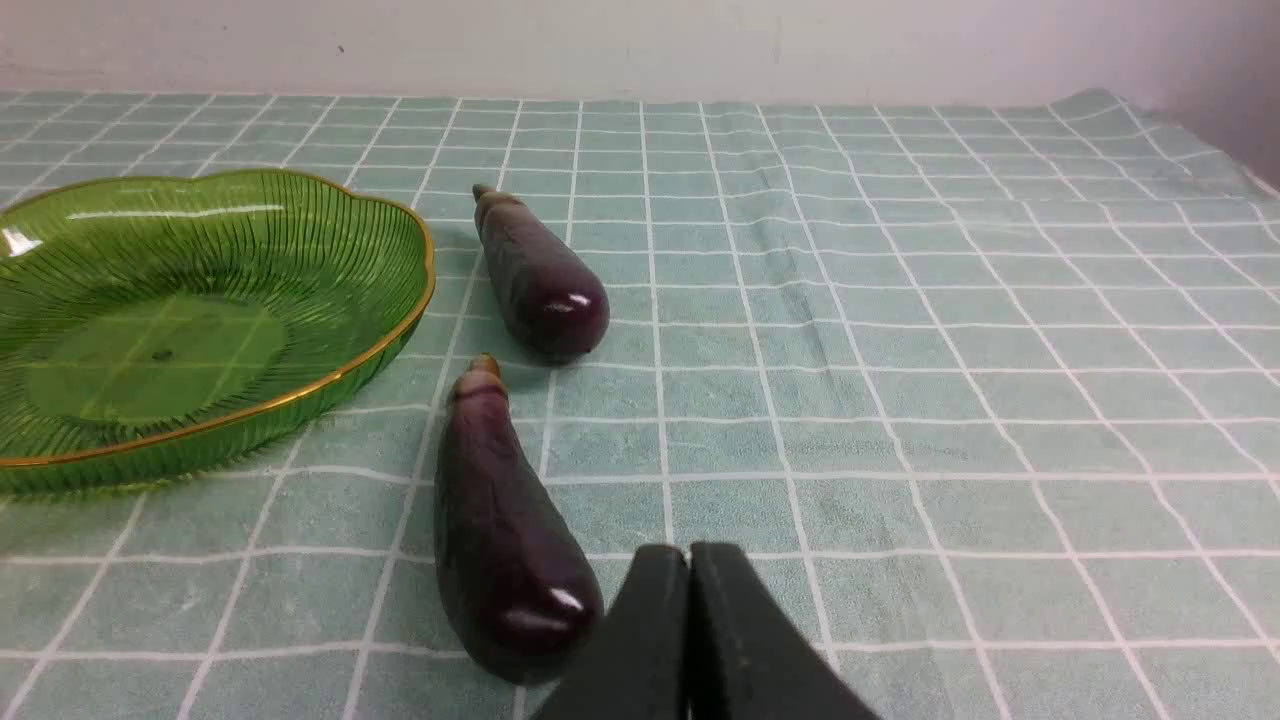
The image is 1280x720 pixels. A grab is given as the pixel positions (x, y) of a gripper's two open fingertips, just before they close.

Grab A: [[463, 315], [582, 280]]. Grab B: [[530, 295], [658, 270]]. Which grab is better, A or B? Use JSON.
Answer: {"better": "A", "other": "finger_hits_object"}

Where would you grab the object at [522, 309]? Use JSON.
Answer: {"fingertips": [[468, 355], [627, 300]]}

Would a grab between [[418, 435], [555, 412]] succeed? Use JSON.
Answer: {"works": false, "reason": "off_balance"}

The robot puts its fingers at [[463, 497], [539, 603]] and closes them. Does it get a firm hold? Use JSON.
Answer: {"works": false, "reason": "too_narrow"}

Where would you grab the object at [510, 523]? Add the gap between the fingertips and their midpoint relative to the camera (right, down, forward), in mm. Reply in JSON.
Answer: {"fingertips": [[404, 529], [560, 493]], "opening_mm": 55, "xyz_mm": [-62, 48, 320]}

